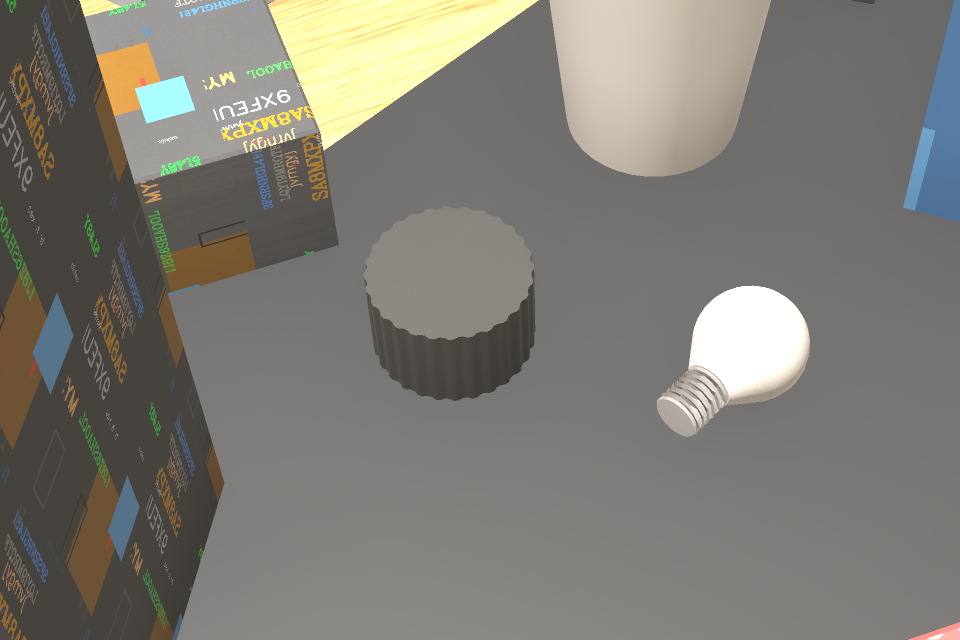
From the image, the width of the cap is estimated at 3.9 cm.
In camera coordinates, the cap has a depth of 39.4 cm.
